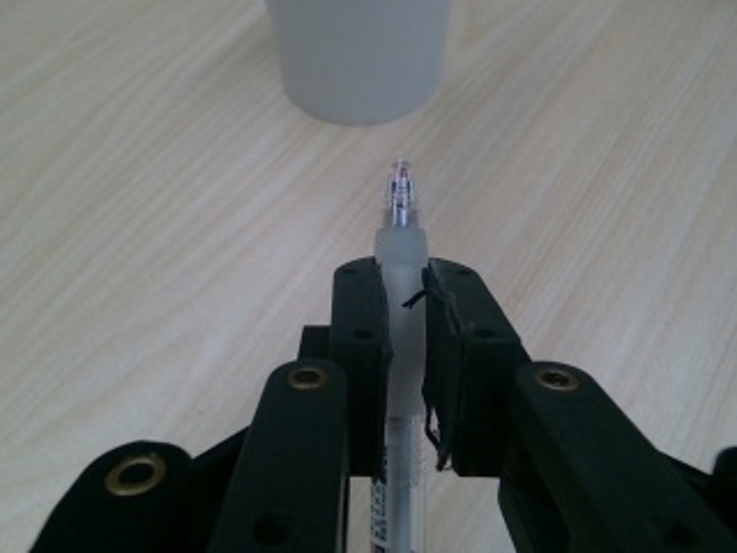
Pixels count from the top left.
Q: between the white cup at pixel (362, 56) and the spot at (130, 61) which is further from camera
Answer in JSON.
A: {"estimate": "spot at (130, 61)"}
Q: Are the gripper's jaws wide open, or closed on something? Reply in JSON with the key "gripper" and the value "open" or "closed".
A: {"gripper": "closed"}
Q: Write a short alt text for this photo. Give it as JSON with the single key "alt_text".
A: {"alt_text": "A black gripper and a clear pen above a pale wood-grain table, with a whitish cup-like object behind."}
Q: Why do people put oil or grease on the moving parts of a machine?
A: It reduces friction, so the parts move smoothly and wear out more slowly.
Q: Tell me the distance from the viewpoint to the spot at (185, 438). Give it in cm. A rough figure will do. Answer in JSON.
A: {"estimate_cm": 17}
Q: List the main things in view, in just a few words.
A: Black gripper, pen, whitish cup-like object, wood-grain table
